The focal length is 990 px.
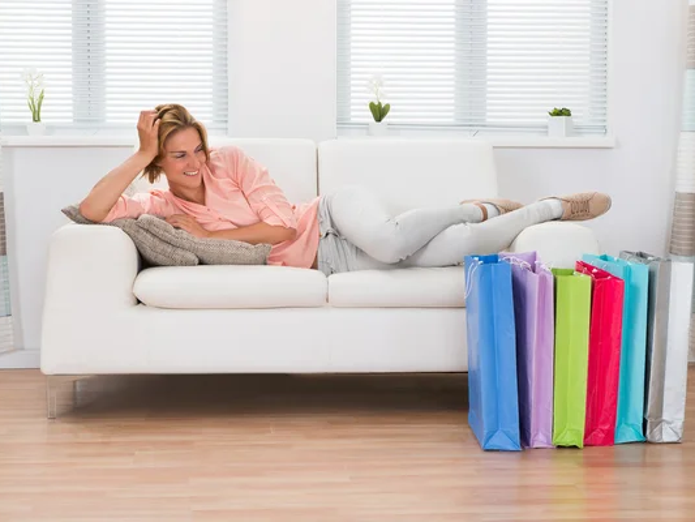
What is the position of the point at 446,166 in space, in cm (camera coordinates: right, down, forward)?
(37, -35, 368)

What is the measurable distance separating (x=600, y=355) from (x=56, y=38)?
8.71ft

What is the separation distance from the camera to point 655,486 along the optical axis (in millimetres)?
2406

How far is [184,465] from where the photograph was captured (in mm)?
2577

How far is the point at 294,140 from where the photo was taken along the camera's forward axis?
3.72 meters

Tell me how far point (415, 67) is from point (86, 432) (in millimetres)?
2204

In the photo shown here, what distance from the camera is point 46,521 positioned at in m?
2.15

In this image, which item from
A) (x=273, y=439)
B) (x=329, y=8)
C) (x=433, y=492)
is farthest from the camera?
(x=329, y=8)

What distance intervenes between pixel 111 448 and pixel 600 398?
1368 mm

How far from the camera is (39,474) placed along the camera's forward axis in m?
2.50

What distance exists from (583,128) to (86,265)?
7.72 ft

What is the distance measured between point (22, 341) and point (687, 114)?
2859 millimetres

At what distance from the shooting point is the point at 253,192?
3.34 m

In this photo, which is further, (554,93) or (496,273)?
(554,93)

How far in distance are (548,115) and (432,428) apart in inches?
74.6

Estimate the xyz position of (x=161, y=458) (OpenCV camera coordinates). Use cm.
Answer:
(-50, 53, 264)

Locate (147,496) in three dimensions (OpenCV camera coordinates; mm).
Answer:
(-467, 551, 2322)

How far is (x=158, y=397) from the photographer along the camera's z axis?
11.2 ft

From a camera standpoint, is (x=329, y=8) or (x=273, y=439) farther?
(x=329, y=8)

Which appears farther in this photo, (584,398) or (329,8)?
(329,8)

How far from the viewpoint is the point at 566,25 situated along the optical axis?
4318 millimetres

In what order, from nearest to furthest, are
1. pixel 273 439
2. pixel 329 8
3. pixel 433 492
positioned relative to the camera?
pixel 433 492
pixel 273 439
pixel 329 8

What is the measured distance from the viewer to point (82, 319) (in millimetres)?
3027
